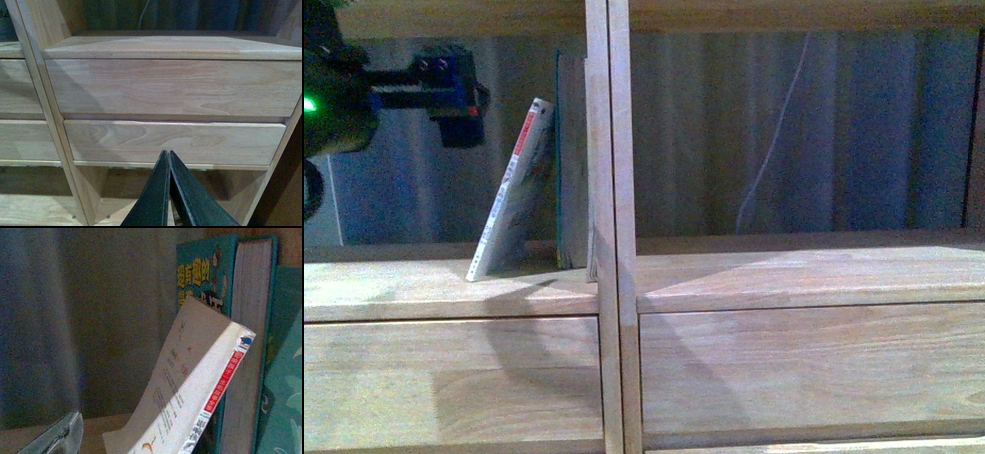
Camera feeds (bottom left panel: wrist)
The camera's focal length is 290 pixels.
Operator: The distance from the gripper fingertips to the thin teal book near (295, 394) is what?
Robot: approx 14.7 cm
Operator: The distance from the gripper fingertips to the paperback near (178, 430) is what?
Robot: approx 12.9 cm
